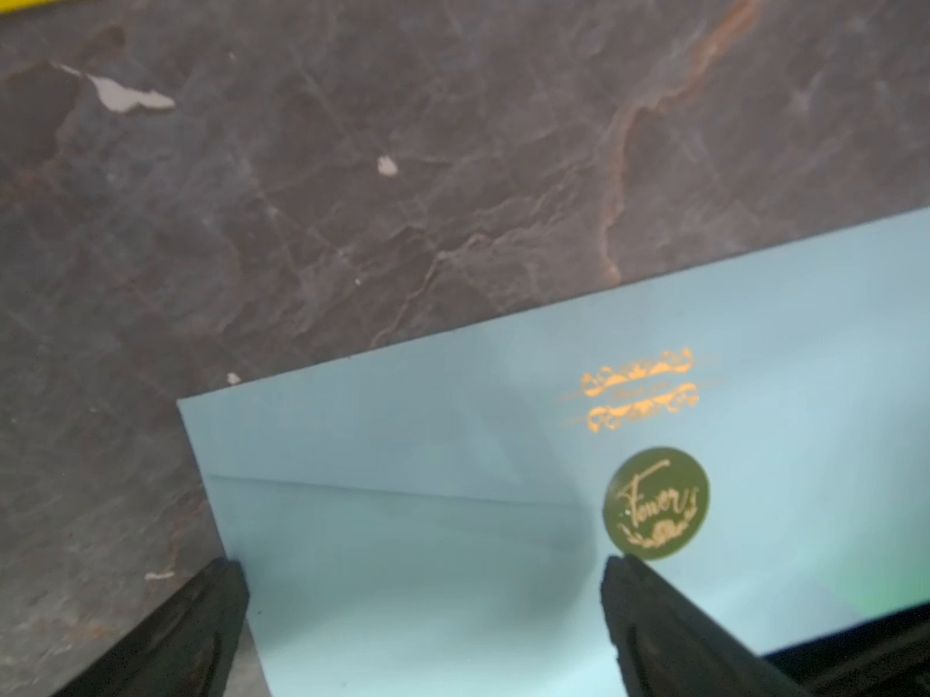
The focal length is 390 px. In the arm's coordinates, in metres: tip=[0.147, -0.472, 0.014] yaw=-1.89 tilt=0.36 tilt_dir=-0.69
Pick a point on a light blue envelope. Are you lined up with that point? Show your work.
Light blue envelope: at (411, 452)
Spot straight below the gripper: (419, 559)
Offset right in the picture ≈ -0.002 m
Offset up in the picture ≈ 0.027 m
Picture right, in the arm's axes = (cos(yaw), sin(yaw)) = (cos(-1.89), sin(-1.89)) = (-0.314, -0.949)
Picture up, in the arm's axes = (-sin(yaw), cos(yaw)) = (0.949, -0.314)
Move = offset right × picture right + offset up × picture up = -0.002 × (-0.314, -0.949) + 0.027 × (0.949, -0.314) = (0.026, -0.007) m
Goal = tip + move = (0.147, -0.472) + (0.026, -0.007) = (0.173, -0.479) m
Distance to move = √(0.026² + (-0.007)²) = 0.027 m
Lined up (within 0.02 m)? 0.027 ≥ 0.02, so no
